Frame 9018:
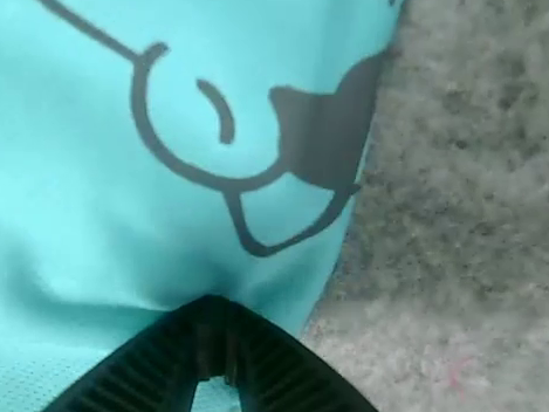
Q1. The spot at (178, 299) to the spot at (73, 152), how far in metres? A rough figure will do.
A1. 0.04 meters

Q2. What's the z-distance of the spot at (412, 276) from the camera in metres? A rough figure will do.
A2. 0.12 meters

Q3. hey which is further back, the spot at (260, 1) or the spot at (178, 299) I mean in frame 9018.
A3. The spot at (178, 299)

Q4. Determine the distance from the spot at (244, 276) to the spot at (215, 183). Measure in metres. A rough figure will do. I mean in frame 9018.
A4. 0.02 meters

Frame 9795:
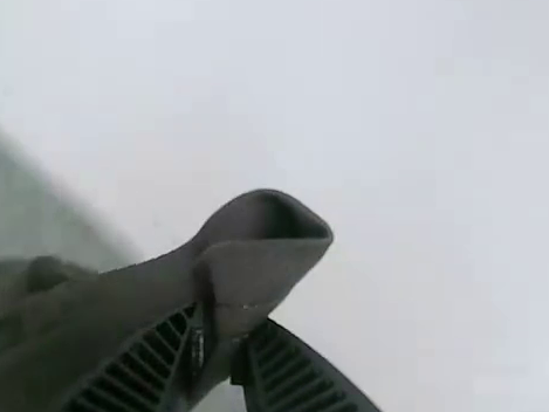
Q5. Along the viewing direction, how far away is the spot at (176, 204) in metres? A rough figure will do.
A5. 0.47 meters

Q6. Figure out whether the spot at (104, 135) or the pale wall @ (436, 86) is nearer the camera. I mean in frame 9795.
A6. The pale wall @ (436, 86)

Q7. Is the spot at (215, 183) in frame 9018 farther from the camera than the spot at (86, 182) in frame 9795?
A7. No

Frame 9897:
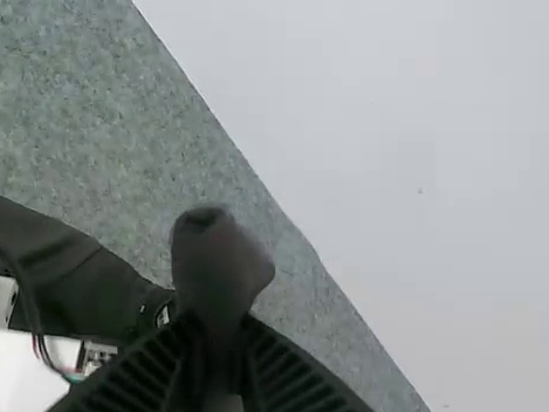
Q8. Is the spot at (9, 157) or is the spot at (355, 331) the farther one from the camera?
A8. The spot at (355, 331)

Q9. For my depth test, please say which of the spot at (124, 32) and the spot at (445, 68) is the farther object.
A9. The spot at (124, 32)

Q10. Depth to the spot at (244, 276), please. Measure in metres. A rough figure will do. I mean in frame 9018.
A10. 0.12 meters

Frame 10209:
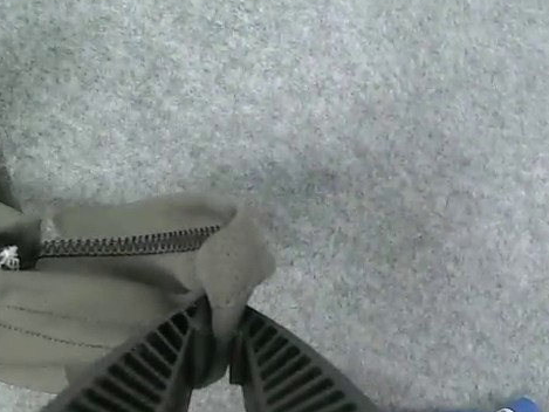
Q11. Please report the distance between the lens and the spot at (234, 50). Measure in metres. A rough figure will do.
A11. 0.32 meters

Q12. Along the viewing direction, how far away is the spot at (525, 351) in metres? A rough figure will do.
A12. 0.35 meters

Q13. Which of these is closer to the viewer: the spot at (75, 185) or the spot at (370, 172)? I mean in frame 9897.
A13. The spot at (75, 185)

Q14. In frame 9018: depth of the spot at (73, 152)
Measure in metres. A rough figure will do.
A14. 0.11 meters

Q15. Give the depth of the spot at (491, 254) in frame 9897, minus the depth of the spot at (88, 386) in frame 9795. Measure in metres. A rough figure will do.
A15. 0.31 meters

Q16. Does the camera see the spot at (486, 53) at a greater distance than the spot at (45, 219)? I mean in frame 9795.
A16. No

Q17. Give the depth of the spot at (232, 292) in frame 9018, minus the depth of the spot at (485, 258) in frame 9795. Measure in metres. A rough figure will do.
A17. -0.32 meters

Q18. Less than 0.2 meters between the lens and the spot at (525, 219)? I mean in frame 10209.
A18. No

